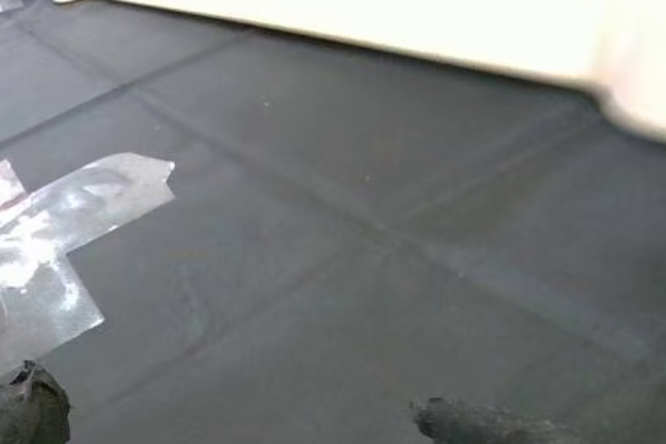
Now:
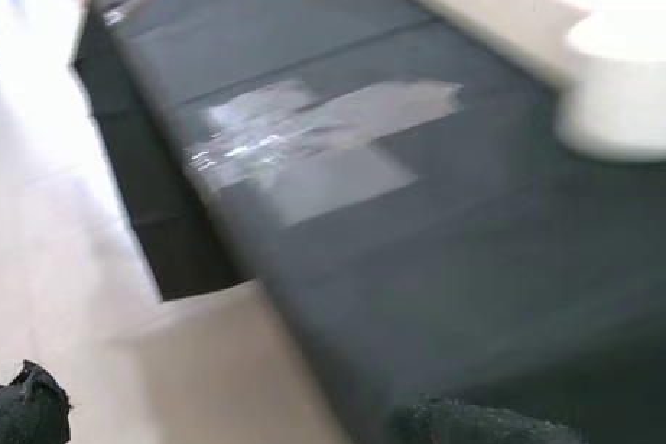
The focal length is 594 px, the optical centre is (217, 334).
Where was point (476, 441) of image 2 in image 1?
on the gripper
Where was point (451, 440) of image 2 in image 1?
on the gripper
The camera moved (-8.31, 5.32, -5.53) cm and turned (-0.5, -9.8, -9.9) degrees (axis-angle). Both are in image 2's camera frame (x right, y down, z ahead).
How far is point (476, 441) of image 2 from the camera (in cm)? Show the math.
Match in image 1: it moves with the camera, so can't triangulate
Estimated depth ≈ 8.3 cm
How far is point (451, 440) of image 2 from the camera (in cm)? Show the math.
Match in image 1: it moves with the camera, so can't triangulate
Estimated depth ≈ 8.9 cm
